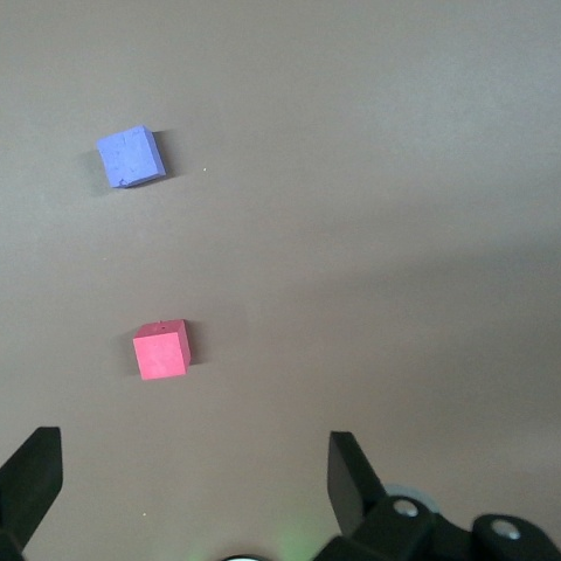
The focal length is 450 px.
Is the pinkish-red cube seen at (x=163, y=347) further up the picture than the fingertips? yes
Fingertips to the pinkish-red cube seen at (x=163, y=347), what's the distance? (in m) 0.430m
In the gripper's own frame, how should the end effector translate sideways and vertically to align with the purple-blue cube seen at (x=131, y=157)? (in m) left by 0.101m and up by 0.182m
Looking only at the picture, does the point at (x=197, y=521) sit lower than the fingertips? yes
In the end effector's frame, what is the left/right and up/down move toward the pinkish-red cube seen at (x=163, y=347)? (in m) left by 0.070m and down by 0.055m
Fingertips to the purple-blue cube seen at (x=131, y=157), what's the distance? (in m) 0.445m
